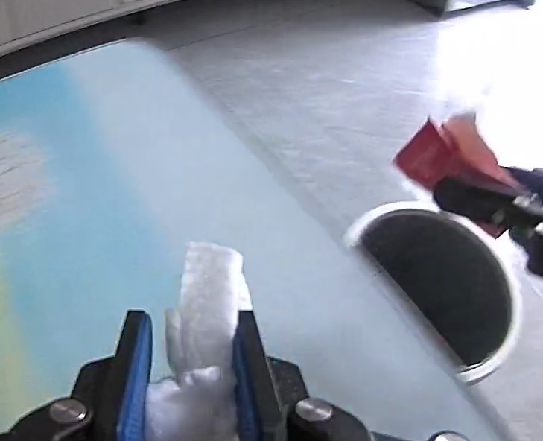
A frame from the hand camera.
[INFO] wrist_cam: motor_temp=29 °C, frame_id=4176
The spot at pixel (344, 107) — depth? The distance between the lens and the spot at pixel (344, 107) is 1162 mm.
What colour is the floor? The floor is grey.
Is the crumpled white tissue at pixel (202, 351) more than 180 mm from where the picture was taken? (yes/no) no
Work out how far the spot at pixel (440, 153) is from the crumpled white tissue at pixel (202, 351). Straight-line distance, the spot at pixel (440, 153) to the crumpled white tissue at pixel (202, 351): 174 mm.
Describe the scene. A gripper at the bottom of the view has a crumpled white item between its fingers, over a pale blue surface. On the right, another black gripper holds a red item near a round bin with a white rim. A shiny floor is visible behind them.
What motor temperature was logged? 29 °C
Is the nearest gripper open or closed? It is partly open, with a white item between its fingers.
